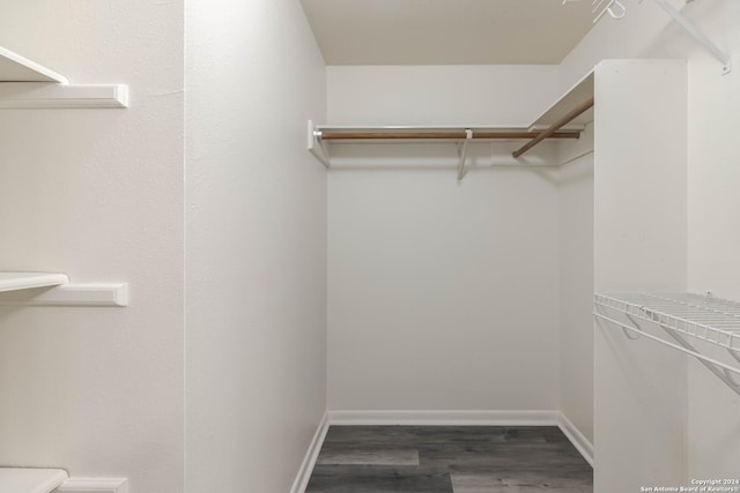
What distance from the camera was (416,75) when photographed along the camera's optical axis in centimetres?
262

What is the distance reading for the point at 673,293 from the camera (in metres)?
1.40

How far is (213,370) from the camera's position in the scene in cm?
96

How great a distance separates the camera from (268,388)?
1.39 m

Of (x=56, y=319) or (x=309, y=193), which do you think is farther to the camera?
(x=309, y=193)

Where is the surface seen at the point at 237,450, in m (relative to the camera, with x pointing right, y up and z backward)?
(-0.37, -0.57, -1.11)

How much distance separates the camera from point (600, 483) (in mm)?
1472

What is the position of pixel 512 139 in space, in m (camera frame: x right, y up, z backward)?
(0.87, 0.65, -2.43)

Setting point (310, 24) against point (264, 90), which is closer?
point (264, 90)

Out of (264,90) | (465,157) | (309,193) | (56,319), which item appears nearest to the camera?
(56,319)

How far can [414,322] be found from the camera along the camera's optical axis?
2631 millimetres

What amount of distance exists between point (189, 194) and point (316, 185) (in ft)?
4.70

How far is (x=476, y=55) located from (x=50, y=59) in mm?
2236

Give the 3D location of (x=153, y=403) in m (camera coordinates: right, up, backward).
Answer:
(-0.46, -0.33, -0.84)

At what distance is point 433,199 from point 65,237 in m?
2.07

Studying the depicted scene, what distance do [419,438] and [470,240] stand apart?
1.26 m

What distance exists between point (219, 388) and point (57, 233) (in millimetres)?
499

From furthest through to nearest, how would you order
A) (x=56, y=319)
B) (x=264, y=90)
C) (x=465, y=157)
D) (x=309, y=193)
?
1. (x=465, y=157)
2. (x=309, y=193)
3. (x=264, y=90)
4. (x=56, y=319)

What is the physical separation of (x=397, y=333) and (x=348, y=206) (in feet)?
2.94

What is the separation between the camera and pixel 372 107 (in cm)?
263

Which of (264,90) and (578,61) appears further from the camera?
(578,61)

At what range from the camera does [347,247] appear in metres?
2.64

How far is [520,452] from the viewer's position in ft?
7.42
